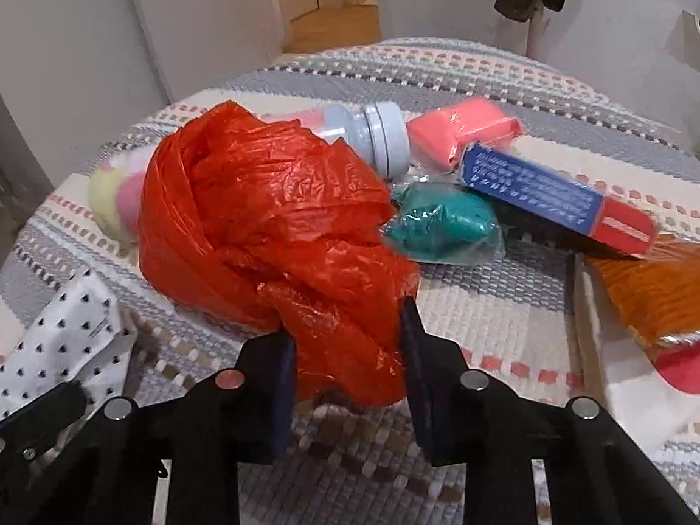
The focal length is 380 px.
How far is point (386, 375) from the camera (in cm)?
10.1
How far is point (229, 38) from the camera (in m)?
1.737
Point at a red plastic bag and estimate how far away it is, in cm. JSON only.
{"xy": [261, 221], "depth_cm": 9.6}
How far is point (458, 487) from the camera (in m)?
0.109
